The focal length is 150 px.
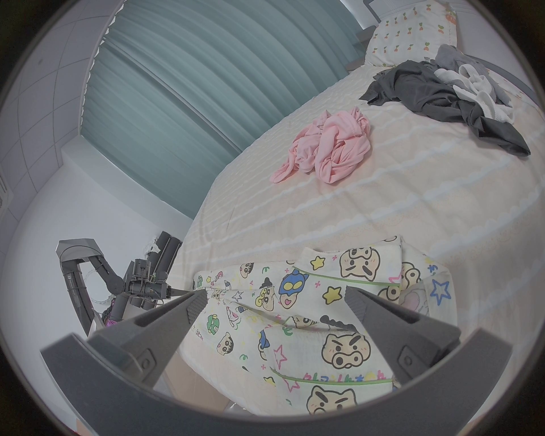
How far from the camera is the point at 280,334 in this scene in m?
0.15

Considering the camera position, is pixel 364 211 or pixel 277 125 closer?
pixel 364 211

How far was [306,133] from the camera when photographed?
1.173 feet

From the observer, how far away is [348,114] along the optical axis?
0.25 m

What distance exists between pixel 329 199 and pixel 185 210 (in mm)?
2530

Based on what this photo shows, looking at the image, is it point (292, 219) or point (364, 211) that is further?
point (292, 219)

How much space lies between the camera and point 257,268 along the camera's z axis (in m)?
0.29

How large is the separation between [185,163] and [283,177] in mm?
1724

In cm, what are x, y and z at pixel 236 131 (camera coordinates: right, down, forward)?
(-36.9, -88.4, 135.6)

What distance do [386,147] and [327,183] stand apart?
0.15m

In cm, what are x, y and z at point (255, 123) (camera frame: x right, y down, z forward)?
(-16.6, -93.3, 128.7)

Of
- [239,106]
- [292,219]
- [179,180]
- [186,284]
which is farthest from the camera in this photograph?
[179,180]

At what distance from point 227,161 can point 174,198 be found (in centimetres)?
117.4

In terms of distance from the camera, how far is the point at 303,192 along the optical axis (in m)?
0.34

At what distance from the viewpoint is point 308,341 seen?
5.11 inches

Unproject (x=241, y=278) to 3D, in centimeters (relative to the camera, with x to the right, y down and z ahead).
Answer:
(-6.9, 13.5, 31.1)

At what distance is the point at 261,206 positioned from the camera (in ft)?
1.46

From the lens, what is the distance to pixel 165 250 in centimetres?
191.1

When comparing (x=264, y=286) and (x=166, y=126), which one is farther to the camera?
(x=166, y=126)

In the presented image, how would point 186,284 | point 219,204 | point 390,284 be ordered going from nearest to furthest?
1. point 390,284
2. point 186,284
3. point 219,204

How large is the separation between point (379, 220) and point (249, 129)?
1.51 meters

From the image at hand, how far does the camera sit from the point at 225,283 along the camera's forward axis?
337 mm

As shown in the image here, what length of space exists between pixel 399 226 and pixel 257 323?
0.781 feet
